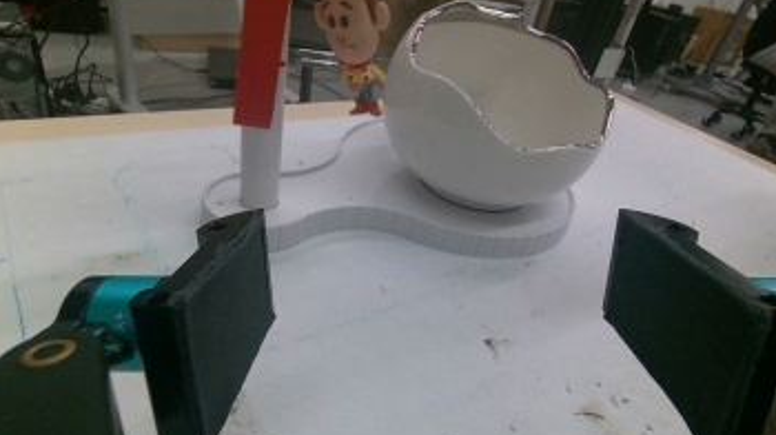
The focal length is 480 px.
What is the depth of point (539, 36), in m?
0.311
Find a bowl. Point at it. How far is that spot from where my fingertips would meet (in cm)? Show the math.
Where the fingertips would meet: at (440, 262), depth: about 11.2 cm
Bowl: at (504, 103), depth: about 33.0 cm
Ahead = object depth - fingertip depth = 33.0 - 11.2 = 21.8 cm
Right of the fingertips: about 6.5 cm
Down from the fingertips: about -9.6 cm
Total distance = sqrt(ahead^2 + right^2 + down^2) = sqrt(21.8^2 + 6.5^2 + (-9.6)^2) = 24.7 cm
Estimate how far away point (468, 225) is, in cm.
27.6
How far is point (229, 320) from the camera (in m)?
0.075
